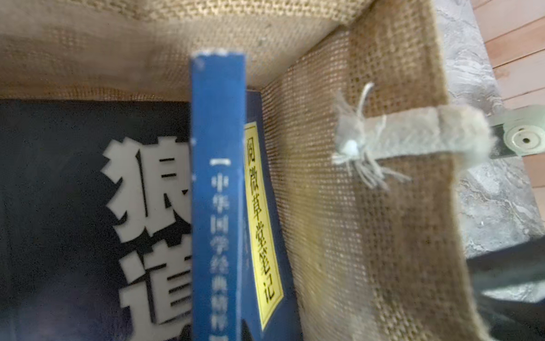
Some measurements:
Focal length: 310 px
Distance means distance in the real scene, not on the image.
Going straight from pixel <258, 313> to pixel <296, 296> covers 0.033m.
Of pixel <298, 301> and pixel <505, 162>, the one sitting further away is pixel <505, 162>.
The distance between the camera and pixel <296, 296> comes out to 0.176m.
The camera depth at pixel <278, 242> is 0.172m.
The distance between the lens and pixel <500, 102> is 0.669m.
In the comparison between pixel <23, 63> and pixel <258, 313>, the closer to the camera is pixel <23, 63>.
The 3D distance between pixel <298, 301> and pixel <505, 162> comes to 0.627m.
